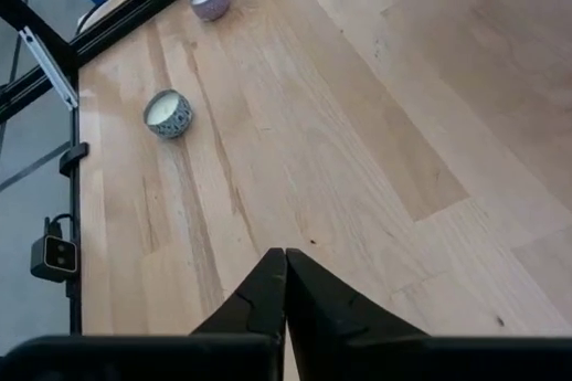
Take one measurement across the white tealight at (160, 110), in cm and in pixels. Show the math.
Physical size ≈ 5.5 cm
Endpoints: (147, 123), (177, 94)
Apparent size = √((177 - 147)² + (123 - 94)²) = 42 px
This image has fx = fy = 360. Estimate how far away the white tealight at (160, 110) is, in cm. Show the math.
Distance = focal length · physical size / apparent size = 360 · 5.5 / 42 = 47.1 cm
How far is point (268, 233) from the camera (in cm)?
36.0
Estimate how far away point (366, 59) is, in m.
0.400
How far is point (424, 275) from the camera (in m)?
0.283
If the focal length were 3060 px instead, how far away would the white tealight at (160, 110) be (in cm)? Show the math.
Distance = focal length · physical size / apparent size = 3060 · 5.5 / 42 = 400.7 cm
